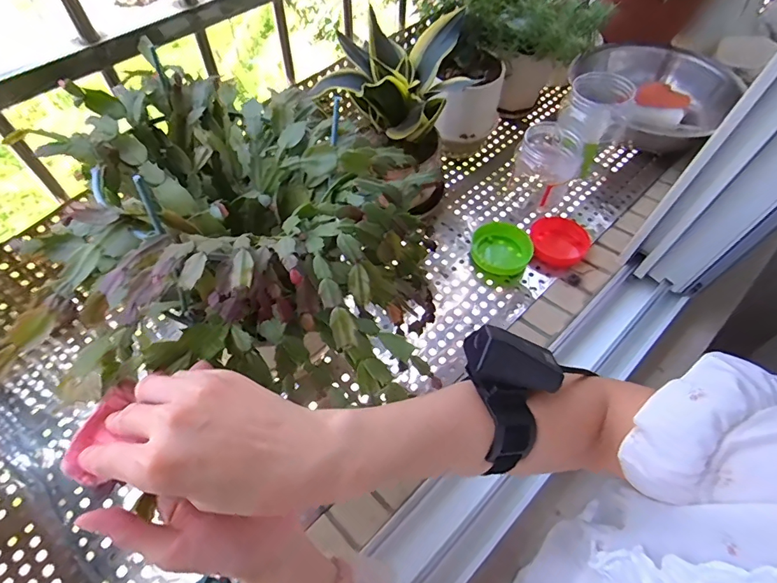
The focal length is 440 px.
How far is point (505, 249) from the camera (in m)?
0.67
